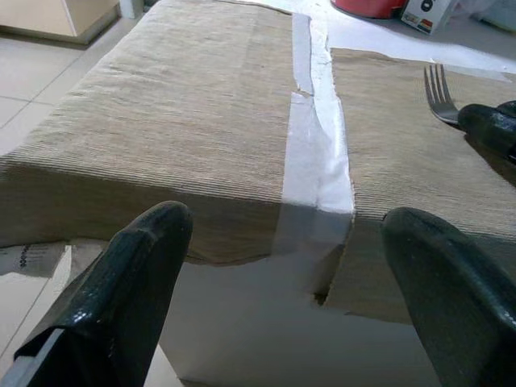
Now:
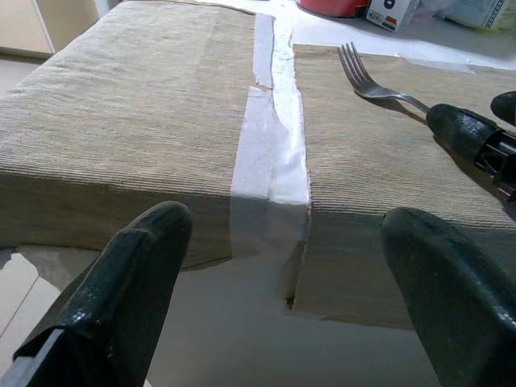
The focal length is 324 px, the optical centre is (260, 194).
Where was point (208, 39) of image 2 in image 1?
[248, 40]
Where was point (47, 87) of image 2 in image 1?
[104, 89]
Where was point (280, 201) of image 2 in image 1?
[327, 209]
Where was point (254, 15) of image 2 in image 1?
[291, 15]
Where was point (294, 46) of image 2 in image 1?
[332, 50]
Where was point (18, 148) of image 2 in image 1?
[86, 151]
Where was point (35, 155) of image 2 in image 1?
[102, 157]
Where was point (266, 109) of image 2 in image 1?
[309, 116]
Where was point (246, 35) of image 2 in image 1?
[284, 36]
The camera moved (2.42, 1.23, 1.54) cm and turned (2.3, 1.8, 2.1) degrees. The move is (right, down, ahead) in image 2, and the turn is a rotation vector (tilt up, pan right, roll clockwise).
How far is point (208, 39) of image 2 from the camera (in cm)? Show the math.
Same point in image 1: (248, 40)
Lens distortion: small
With the camera's turn undone = (248, 40) rotated by (-2.3, -1.8, -2.1) degrees = (233, 56)
Shift in x = 233 − 208 = 25 px
Pixels from centre = 233 − 260 = -27 px
Depth = (focal length × move right − pixels from centre × move ahead) ÷ shift = (324 × 2.42 − (-27) × 1.54) ÷ 25 = (784.08 − (-41.58)) ÷ 25 = 825.66 ÷ 25 = 33.0 cm
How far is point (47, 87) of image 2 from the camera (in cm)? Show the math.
Same point in image 1: (104, 89)
Lens distortion: small
With the camera's turn undone = (104, 89) rotated by (-2.3, -1.8, -2.1) degrees = (90, 108)
Shift in x = 90 − 47 = 43 px
Pixels from centre = 90 − 260 = -170 px
Depth = (focal length × move right − pixels from centre × move ahead) ÷ shift = (324 × 2.42 − (-170) × 1.54) ÷ 43 = (784.08 − (-261.8)) ÷ 43 = 1045.88 ÷ 43 = 24.3 cm
